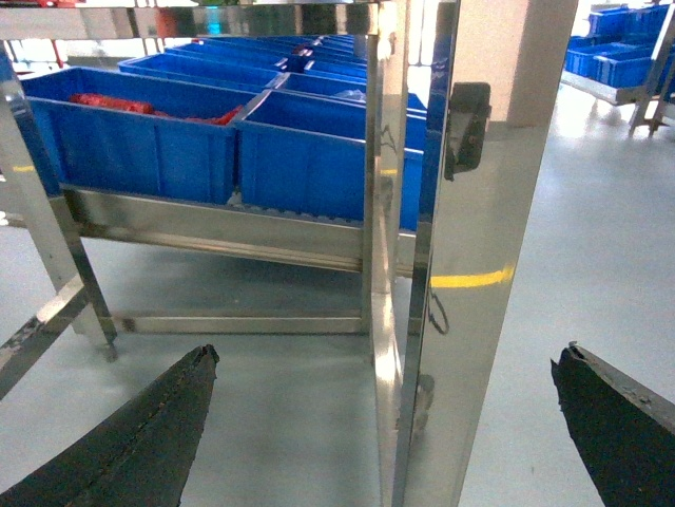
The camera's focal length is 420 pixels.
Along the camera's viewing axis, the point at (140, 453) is 7.5 centimetres out.
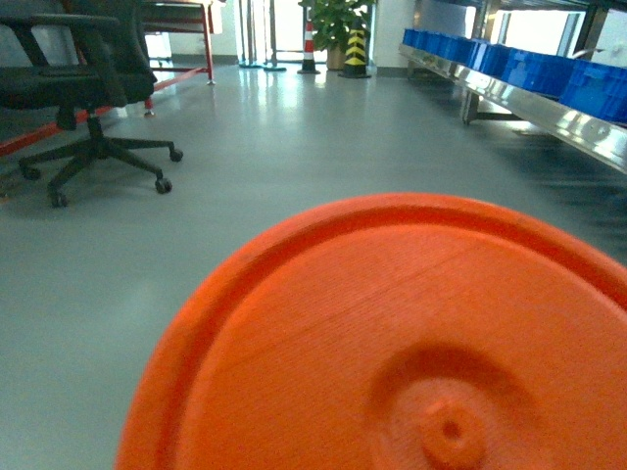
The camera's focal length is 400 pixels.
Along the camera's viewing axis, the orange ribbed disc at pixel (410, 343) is 9.4 centimetres out.
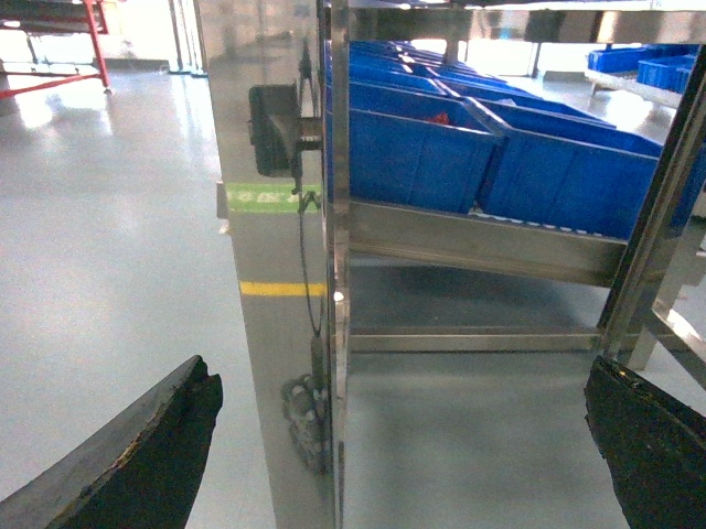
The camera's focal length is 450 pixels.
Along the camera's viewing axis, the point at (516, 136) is 80.1 centimetres out.
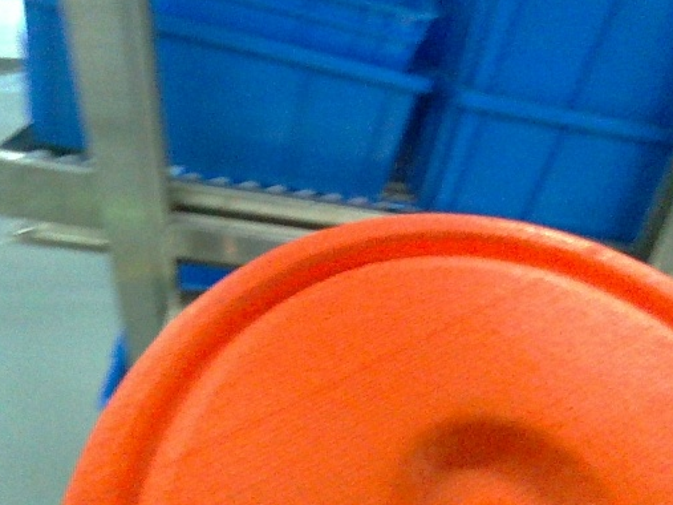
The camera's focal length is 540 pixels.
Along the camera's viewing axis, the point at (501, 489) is 7.8 centimetres out.
